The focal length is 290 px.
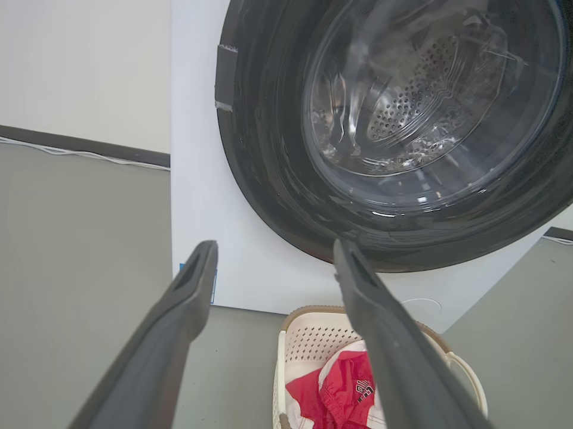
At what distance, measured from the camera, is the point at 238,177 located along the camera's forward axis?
1.251ft

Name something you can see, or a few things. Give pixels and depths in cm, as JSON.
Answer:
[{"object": "basket", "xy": [311, 340], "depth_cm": 56.8}]

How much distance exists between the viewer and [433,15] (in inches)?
13.55

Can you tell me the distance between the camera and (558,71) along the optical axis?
352mm

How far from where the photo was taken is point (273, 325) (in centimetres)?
61.4

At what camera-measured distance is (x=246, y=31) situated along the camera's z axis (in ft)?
0.93

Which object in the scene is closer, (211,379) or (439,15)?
(439,15)

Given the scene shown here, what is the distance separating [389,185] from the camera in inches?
18.62

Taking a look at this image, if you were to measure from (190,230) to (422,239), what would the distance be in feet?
1.22

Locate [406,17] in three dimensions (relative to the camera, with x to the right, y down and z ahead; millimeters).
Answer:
(138, -229, 343)

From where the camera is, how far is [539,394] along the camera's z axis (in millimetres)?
651

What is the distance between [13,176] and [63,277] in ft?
1.30

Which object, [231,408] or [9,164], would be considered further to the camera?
[9,164]

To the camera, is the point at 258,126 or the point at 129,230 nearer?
the point at 258,126

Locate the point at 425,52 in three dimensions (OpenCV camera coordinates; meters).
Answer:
(0.177, -0.207, 0.378)

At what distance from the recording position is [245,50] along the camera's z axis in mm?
294

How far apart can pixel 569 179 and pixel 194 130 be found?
517mm

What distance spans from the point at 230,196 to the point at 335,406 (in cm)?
38.5
